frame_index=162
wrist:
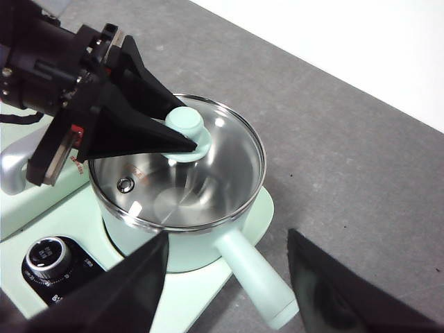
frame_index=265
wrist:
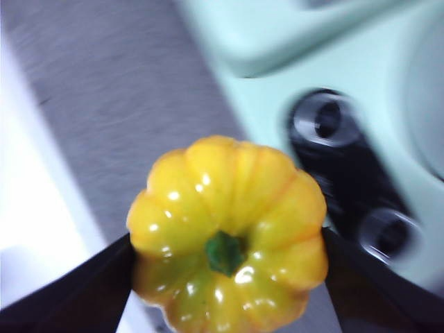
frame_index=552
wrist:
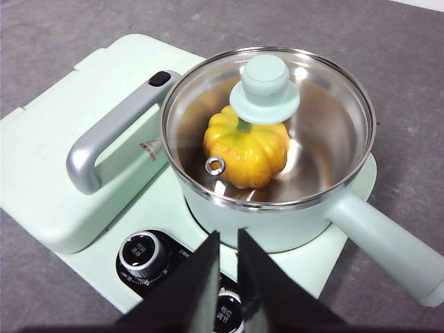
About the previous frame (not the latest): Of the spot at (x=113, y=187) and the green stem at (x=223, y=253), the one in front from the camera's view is the green stem at (x=223, y=253).
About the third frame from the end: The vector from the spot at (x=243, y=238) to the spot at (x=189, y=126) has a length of 10.7cm.
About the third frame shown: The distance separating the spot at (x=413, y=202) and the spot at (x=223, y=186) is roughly 21.0cm.
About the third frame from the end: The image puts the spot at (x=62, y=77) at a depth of 19.6cm.
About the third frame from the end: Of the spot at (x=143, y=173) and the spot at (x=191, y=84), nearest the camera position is the spot at (x=143, y=173).
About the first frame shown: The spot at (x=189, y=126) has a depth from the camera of 25.0cm.
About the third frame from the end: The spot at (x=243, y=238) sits 27.1cm from the camera.
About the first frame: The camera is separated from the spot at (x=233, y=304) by 35.0cm.
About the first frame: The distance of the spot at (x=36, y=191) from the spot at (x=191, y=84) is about 34.7cm.
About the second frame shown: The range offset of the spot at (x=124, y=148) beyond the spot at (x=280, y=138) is 6.2cm.
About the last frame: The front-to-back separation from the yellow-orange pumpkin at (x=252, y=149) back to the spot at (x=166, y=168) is 5.3cm.
